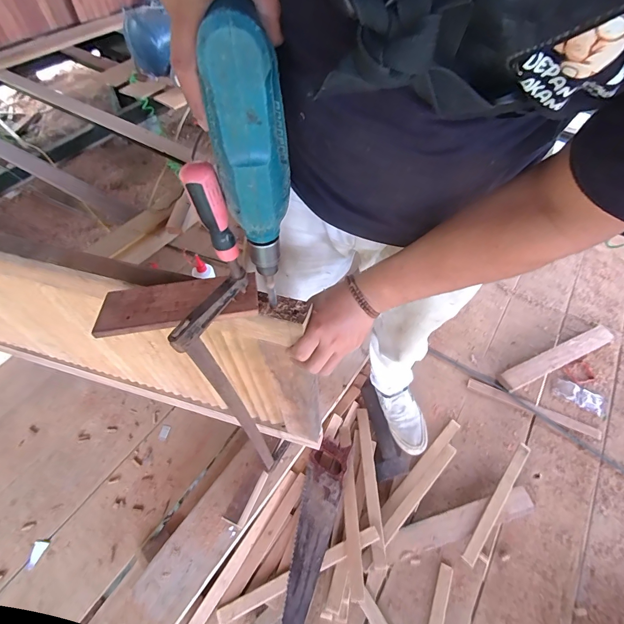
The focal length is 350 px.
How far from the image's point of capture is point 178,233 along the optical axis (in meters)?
1.395

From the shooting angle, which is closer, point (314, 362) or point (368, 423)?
point (314, 362)

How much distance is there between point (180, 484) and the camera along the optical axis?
90.7 cm

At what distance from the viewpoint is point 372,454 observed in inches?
36.76

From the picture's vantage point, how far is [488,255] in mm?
308

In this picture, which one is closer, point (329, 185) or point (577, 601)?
point (329, 185)

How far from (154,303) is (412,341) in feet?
1.353

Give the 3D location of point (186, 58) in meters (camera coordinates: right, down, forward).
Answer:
(-0.088, -0.178, 0.252)

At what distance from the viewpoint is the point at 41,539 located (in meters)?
0.823

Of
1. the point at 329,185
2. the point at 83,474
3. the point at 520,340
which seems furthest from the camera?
the point at 520,340

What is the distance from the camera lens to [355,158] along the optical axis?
29.2 centimetres

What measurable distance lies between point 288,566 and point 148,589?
290 mm

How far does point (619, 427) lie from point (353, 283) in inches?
43.06

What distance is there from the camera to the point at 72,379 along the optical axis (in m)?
1.057

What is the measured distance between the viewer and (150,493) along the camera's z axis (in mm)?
888

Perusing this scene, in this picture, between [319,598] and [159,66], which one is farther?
[159,66]

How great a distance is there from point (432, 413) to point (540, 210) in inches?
34.49

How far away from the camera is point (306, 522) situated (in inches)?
32.23

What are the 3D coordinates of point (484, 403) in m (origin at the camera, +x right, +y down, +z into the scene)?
(0.531, 0.282, 1.043)

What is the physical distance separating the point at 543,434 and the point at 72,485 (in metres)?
1.311

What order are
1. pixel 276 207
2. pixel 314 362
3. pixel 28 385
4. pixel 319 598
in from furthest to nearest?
pixel 28 385 > pixel 319 598 > pixel 314 362 > pixel 276 207

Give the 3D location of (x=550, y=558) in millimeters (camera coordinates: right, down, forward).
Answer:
(583, 601, 813)

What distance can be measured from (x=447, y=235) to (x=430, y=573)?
2.790 ft
